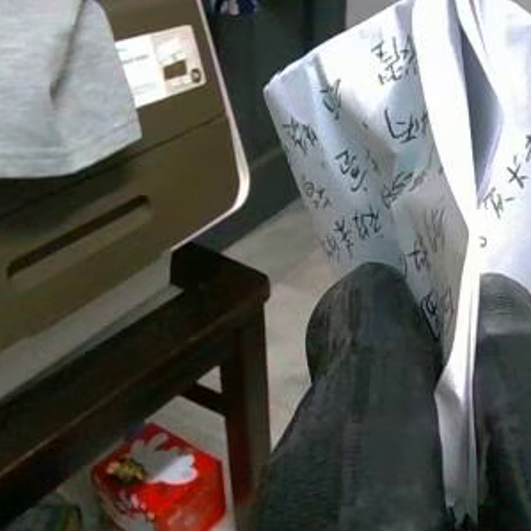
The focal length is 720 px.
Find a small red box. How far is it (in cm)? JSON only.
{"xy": [158, 485], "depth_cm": 90.0}
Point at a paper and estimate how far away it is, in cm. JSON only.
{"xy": [453, 148], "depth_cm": 8.7}
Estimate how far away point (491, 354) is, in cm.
7.1
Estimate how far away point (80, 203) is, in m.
0.502
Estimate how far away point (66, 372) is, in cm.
61.3
